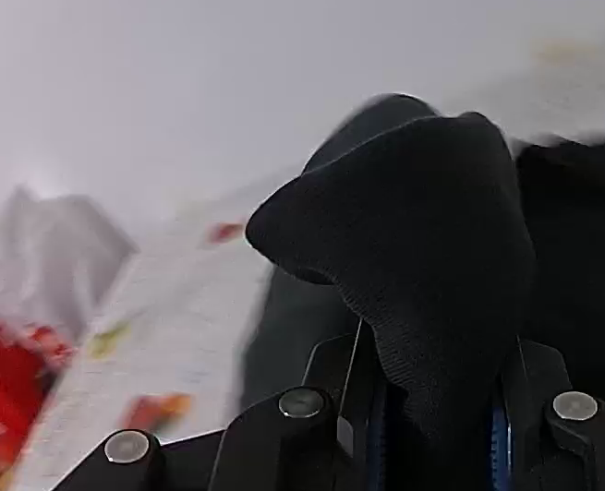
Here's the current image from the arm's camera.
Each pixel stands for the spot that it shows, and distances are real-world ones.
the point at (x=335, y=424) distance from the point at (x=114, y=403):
18.6 inches
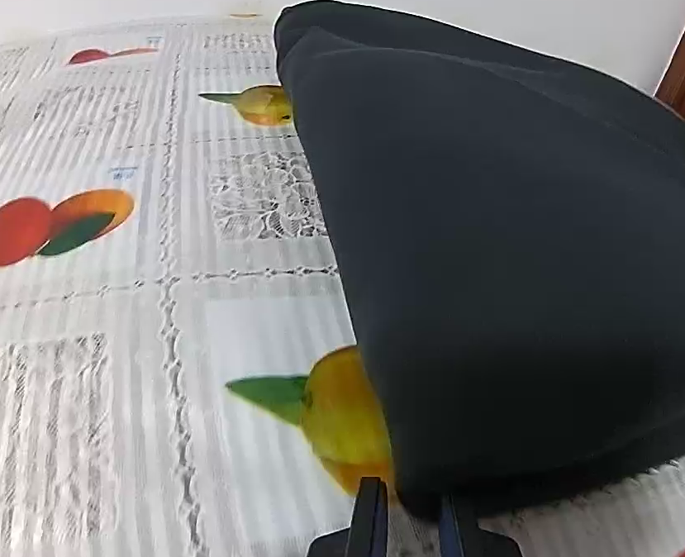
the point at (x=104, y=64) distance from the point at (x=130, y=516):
14.9 inches
